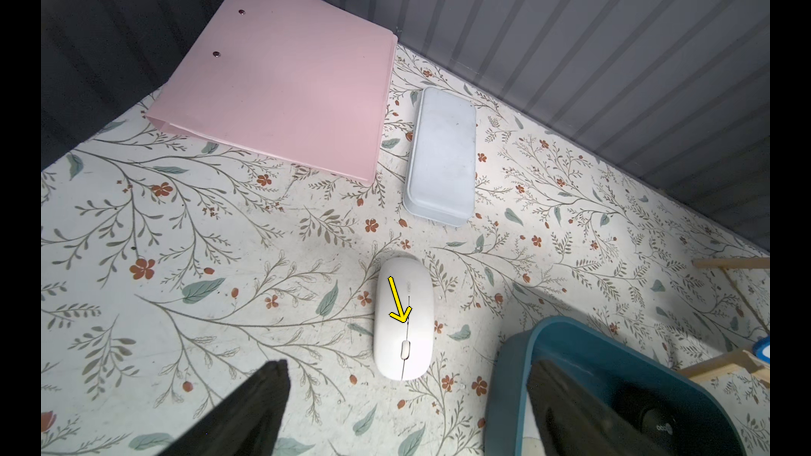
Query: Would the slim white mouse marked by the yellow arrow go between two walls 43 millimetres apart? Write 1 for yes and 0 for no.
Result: 0
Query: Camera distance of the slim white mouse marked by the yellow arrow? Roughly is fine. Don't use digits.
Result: Two hundred forty millimetres.
